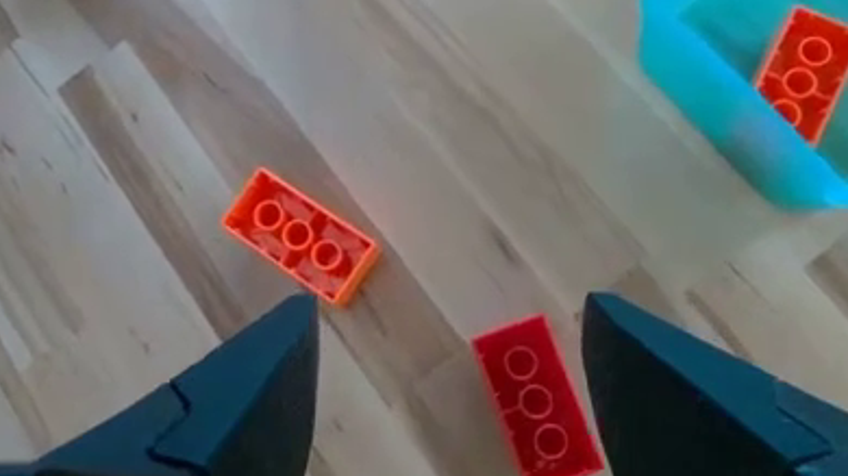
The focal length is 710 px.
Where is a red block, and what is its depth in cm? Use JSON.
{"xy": [516, 351], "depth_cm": 28.9}
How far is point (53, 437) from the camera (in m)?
0.322
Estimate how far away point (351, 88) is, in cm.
34.8
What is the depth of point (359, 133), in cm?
34.2
